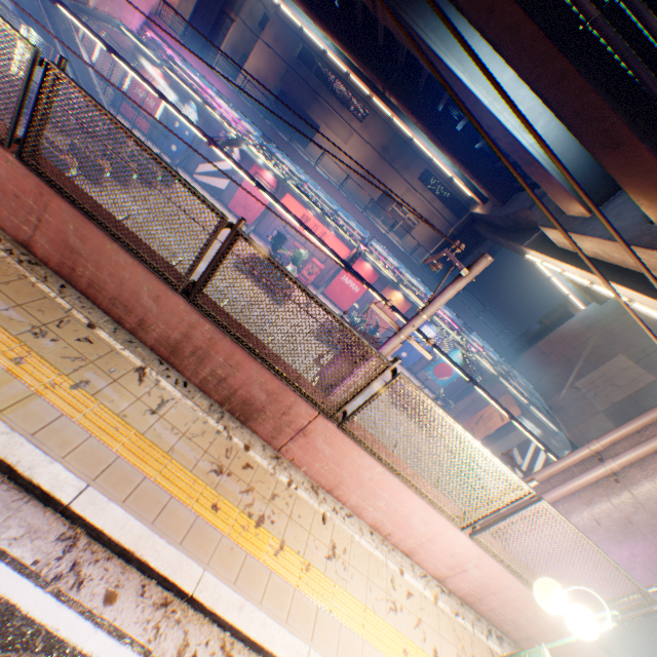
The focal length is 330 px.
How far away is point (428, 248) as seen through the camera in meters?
44.8

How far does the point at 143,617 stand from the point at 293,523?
1.80m

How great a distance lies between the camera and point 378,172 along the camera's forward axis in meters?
42.6

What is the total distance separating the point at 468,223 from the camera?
32.6 m

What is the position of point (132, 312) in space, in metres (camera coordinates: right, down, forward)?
(-2.62, -0.21, 4.39)

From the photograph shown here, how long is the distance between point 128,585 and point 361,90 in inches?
1907

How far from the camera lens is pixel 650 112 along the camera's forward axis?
23.1ft

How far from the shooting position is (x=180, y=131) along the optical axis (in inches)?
1000

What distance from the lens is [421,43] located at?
1181cm

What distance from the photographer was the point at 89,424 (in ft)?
11.3

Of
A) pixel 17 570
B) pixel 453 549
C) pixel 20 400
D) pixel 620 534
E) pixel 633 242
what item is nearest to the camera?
pixel 17 570

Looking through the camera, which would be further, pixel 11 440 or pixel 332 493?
pixel 332 493

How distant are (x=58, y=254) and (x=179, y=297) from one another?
1.71 m

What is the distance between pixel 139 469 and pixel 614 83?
11045 millimetres

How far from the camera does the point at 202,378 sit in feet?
15.0

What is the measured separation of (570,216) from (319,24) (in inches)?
783

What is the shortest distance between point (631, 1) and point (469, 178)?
18237 mm

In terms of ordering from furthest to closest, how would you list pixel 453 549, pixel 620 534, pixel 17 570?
1. pixel 620 534
2. pixel 453 549
3. pixel 17 570

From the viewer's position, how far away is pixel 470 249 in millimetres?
33438

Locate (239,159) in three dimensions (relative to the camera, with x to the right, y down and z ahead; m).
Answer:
(-6.85, -13.02, 25.33)

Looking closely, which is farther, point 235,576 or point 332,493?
point 332,493

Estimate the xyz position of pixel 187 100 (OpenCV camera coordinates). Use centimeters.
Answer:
(-1052, -1702, 2448)

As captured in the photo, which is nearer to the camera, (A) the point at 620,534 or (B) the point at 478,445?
(B) the point at 478,445
